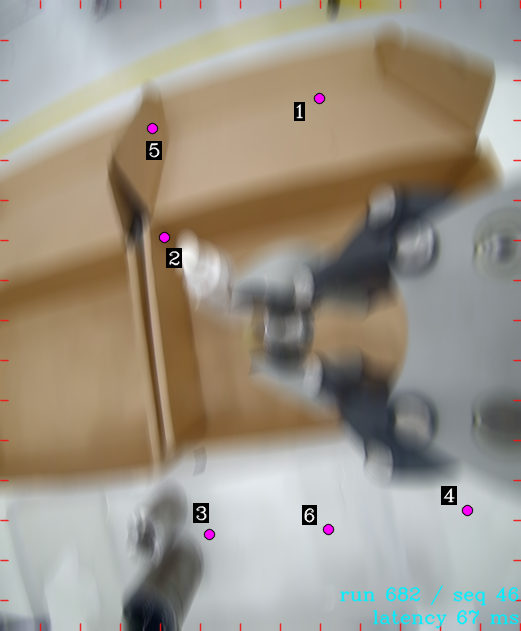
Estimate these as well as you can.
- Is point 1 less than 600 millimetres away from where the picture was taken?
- Yes.
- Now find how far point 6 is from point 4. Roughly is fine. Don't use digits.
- One hundred forty millimetres.
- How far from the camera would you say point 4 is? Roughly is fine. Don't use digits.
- Two hundred thirteen millimetres.
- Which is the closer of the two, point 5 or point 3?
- Point 3.
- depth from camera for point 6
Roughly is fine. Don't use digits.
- Two hundred twenty-eight millimetres.
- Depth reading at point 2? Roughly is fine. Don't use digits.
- Two hundred forty-nine millimetres.
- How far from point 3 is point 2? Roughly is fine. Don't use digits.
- Three hundred twenty millimetres.
